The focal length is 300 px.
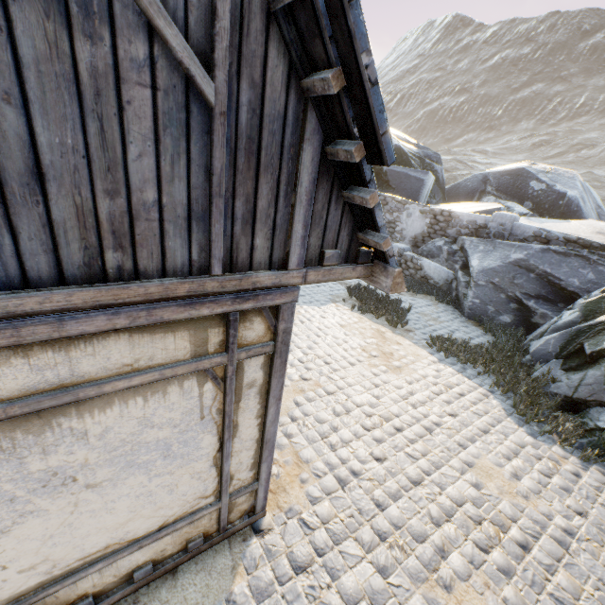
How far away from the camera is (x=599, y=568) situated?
364 centimetres

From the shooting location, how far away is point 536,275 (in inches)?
361

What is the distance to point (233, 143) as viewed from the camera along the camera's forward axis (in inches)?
68.7

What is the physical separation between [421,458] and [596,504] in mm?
2527

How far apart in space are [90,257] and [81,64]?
2.80ft

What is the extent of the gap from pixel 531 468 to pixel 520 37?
348 ft

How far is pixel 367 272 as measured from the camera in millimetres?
2812

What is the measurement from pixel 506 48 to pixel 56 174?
4181 inches

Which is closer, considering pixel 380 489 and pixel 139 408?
pixel 139 408

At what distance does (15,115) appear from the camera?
1.24 m

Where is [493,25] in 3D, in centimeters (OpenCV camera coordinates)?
(4999, -7221, 7900)

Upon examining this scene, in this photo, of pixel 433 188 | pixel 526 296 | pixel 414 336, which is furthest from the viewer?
pixel 433 188

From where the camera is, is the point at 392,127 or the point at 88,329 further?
the point at 392,127

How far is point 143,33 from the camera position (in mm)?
1346

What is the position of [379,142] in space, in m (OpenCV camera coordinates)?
(0.46, -0.96, 1.81)

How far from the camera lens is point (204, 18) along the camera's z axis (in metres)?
1.44

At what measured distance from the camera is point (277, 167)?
1954 millimetres

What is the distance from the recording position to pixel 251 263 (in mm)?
2150

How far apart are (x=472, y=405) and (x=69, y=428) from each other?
650 cm

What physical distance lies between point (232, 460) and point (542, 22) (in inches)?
4370

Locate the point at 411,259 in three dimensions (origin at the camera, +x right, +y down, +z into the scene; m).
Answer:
(4.57, -1.80, 12.65)

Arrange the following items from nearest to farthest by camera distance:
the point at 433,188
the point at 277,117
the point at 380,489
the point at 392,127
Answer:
1. the point at 277,117
2. the point at 380,489
3. the point at 433,188
4. the point at 392,127

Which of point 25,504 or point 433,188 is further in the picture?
point 433,188
